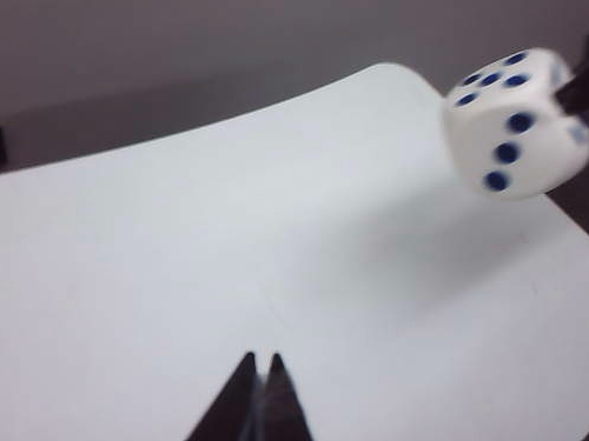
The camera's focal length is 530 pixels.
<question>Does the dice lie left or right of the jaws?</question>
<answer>Right</answer>
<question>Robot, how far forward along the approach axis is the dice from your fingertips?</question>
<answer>10.5 inches</answer>
